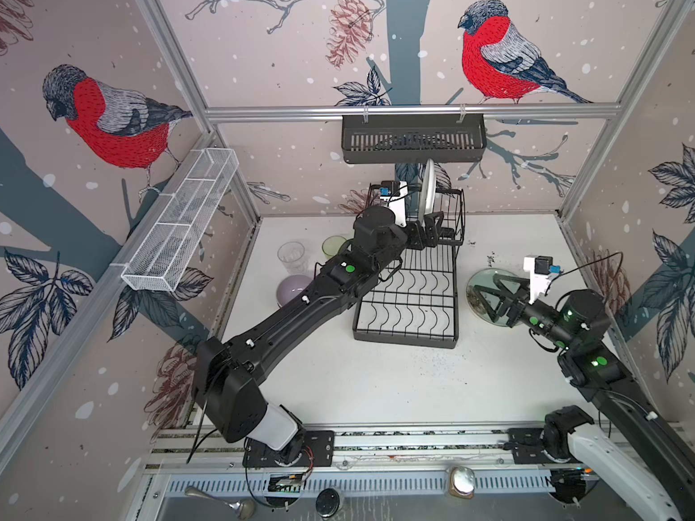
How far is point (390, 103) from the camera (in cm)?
96.4
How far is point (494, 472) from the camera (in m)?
0.719
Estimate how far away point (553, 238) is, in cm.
117.2
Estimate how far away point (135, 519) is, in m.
0.680
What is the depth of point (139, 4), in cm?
72.7
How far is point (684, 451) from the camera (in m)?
0.449
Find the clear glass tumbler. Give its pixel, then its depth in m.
(292, 255), 1.079 m
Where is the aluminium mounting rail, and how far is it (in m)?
(203, 447), 0.756 m
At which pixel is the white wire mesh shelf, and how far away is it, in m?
(165, 250), 0.730 m
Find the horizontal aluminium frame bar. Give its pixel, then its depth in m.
(343, 110), 0.963 m
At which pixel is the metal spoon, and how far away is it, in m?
(244, 507), 0.667 m
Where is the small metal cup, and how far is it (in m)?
(461, 485), 0.618 m
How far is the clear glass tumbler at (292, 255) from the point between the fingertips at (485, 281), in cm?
65.0
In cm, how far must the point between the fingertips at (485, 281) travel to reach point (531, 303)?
10.7
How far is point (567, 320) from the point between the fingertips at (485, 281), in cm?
18.6
